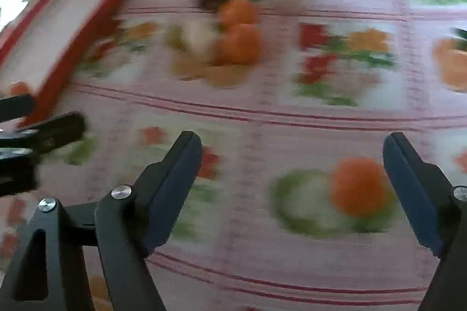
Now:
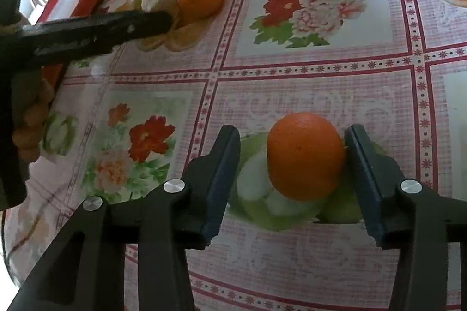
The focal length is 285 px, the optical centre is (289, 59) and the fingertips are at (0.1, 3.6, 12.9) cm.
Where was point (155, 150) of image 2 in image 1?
[203, 175]
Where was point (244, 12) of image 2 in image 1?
[283, 66]
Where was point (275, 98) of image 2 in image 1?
[317, 144]
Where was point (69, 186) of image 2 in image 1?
[89, 197]
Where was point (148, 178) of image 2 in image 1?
[197, 200]
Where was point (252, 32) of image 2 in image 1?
[292, 85]
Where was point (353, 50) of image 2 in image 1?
[376, 113]
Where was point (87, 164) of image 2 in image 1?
[113, 178]
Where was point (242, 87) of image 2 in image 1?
[288, 131]
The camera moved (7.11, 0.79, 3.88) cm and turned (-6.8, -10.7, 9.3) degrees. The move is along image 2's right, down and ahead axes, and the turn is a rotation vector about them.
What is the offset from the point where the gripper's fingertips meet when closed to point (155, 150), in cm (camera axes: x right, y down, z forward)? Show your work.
Match in image 1: (203, 175)
Lens distortion: too large to triangulate
Depth by eye ≈ 15.9 cm
Right of the camera ≈ -8.4 cm
Down from the camera ≈ 5.7 cm
From the fingertips = (right, down, depth) - fingertips = (-8.4, 5.7, 15.9) - (0.1, 3.6, 12.9) = (-8.5, 2.1, 3.0) cm
Would the fingertips close on that exact spot? no
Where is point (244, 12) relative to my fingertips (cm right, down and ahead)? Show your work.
Match in image 1: (283, 66)
Lens distortion: small
Corrected for the turn = (283, 66) rotated by (6.8, 10.7, -9.3) degrees = (335, 29)
Shift in x = 335 - 244 = 91 px
Pixels from centre = 335 - 289 = 46 px
Depth = (focal length × move right - pixels from centre × move ahead) / shift = (285 × 7.11 - 46 × 3.88) / 91 = (2026.35 - 178.48) / 91 = 1847.87 / 91 = 20.3 cm
Right of the camera = (x - centre x) × depth / focal length = (244 - 289) × 20.3 / 285 = -3.2 cm
Down from the camera = (y - centre y) × depth / focal length = (12 - 59) × 20.3 / 285 = -3.3 cm
From the fingertips = (right, down, depth) - fingertips = (-3.2, -3.3, 20.3) - (0.1, 3.6, 12.9) = (-3.3, -6.9, 7.4) cm
Would the fingertips close on that exact spot? no
